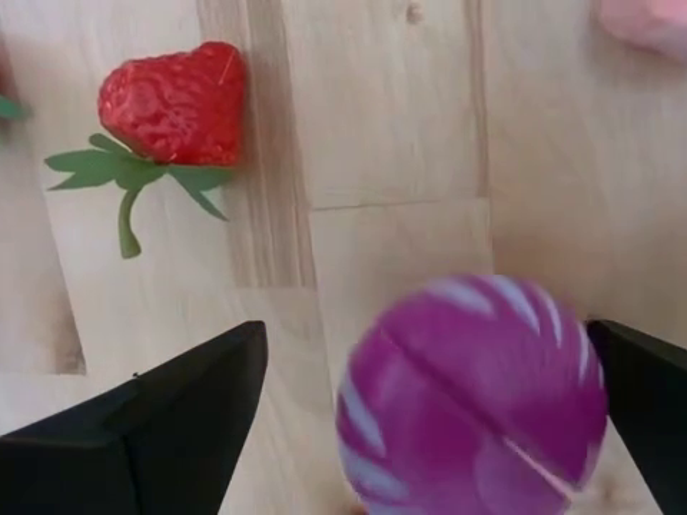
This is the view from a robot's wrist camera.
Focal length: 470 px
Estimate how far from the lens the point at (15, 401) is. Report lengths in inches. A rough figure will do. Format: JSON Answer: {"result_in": 7}
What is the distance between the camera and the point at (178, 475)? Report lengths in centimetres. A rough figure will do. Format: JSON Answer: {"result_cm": 7}
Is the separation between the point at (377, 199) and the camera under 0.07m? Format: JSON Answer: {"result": false}
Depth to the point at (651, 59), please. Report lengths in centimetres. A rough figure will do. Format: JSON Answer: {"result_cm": 9}
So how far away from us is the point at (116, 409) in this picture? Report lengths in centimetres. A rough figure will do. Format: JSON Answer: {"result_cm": 7}
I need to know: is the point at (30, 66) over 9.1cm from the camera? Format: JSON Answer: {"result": true}
